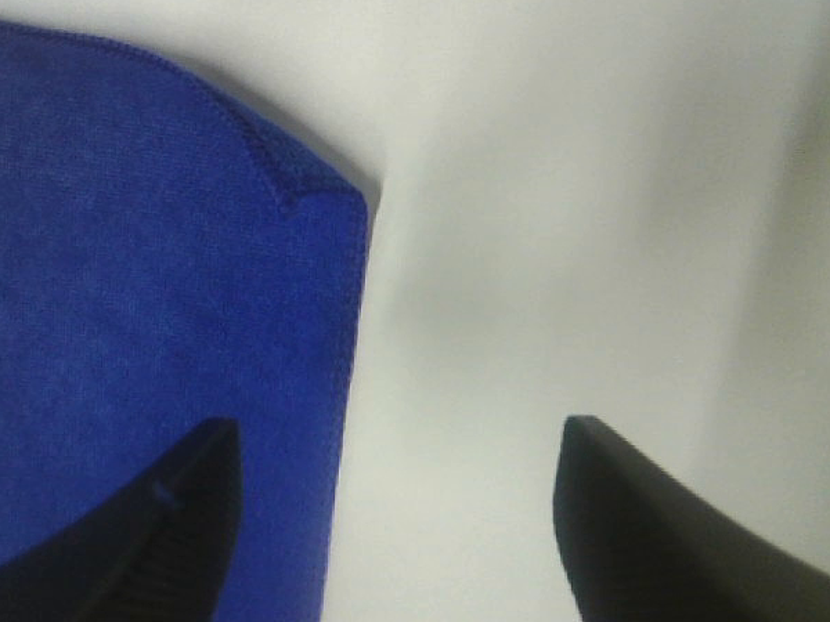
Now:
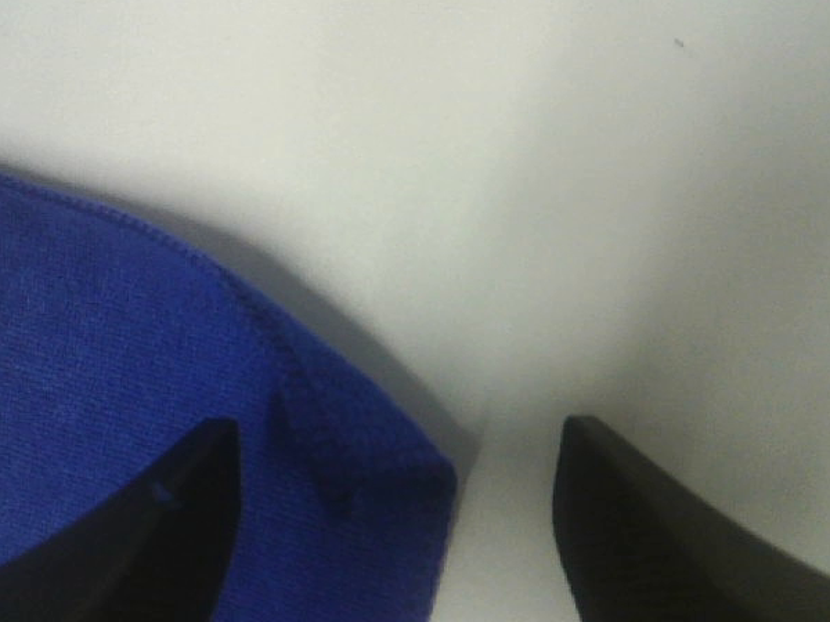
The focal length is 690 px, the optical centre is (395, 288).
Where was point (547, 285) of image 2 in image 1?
[419, 78]
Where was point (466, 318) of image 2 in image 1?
[367, 108]
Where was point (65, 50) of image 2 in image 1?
out of view
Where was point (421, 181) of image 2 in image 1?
[323, 11]
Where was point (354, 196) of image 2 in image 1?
[277, 27]
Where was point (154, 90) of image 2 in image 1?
out of view
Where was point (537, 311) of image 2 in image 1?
[414, 97]
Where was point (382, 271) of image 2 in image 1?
[304, 81]
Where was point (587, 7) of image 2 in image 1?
out of view
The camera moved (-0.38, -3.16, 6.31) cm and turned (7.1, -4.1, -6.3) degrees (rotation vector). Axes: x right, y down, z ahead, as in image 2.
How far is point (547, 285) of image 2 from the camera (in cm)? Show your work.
In image 1: (419, 78)
Lens distortion: small
Corrected for the turn = (419, 78) rotated by (-7.1, 4.1, 6.3) degrees = (485, 174)
Parallax in y = 174 - 285 = -111 px
Pixels from centre = 174 - 288 = -114 px
Depth = (focal length × move down - pixels from centre × move ahead) / parallax = (690 × (-3.16) - (-114) × 6.31) / (-111) = (-2180.4 - (-719.34)) / (-111) = -1461.06 / (-111) = 13.2 cm
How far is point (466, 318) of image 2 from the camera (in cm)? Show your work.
In image 1: (367, 108)
Lens distortion: small
Corrected for the turn = (367, 108) rotated by (-7.1, 4.1, 6.3) degrees = (431, 197)
Parallax in y = 197 - 318 = -121 px
Pixels from centre = 197 - 288 = -91 px
Depth = (focal length × move down - pixels from centre × move ahead) / parallax = (690 × (-3.16) - (-91) × 6.31) / (-121) = (-2180.4 - (-574.21)) / (-121) = -1606.19 / (-121) = 13.3 cm
